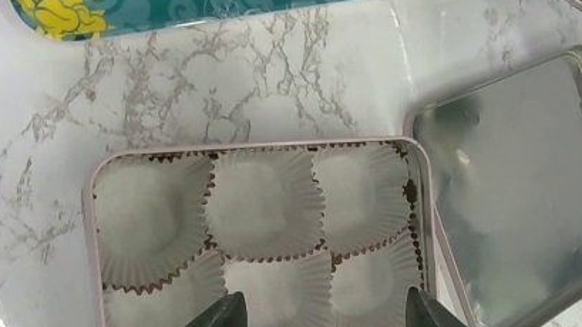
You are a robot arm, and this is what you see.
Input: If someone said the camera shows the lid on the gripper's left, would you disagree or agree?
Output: disagree
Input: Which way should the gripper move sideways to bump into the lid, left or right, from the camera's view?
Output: right
